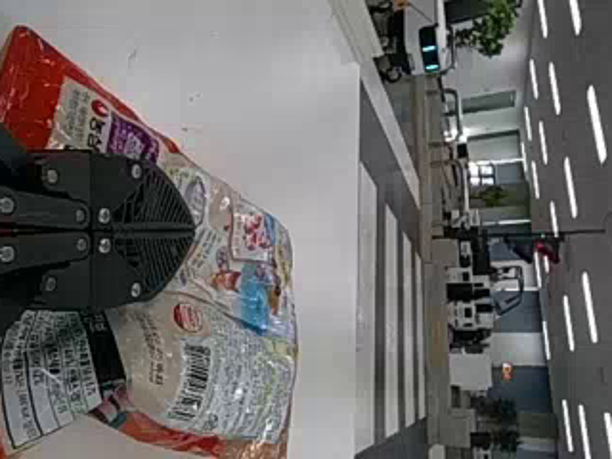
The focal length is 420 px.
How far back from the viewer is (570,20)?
23.515 ft

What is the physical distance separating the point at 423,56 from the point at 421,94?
3.059m

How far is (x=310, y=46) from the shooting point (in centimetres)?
50.4

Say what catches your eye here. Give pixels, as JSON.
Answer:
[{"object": "snack bag", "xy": [234, 381]}]

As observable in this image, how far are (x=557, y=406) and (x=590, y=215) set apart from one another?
7.588 metres

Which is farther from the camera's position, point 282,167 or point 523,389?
point 523,389

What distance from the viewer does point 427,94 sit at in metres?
7.673

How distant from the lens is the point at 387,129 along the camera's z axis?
468.8cm

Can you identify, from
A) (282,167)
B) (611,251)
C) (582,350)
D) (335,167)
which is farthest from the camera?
(582,350)

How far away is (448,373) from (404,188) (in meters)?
3.526

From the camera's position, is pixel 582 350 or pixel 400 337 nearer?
pixel 400 337

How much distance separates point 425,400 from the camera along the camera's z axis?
585.4cm

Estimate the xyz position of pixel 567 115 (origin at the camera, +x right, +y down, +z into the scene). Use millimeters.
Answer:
(5161, -2253, 8017)

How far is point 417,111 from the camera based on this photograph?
276.76 inches

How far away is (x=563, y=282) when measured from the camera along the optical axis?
947.9 cm

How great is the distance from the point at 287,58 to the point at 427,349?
6.497 m

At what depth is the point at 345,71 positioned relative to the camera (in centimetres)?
63.2

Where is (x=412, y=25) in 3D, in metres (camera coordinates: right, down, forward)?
(1.094, -2.101, 4.223)
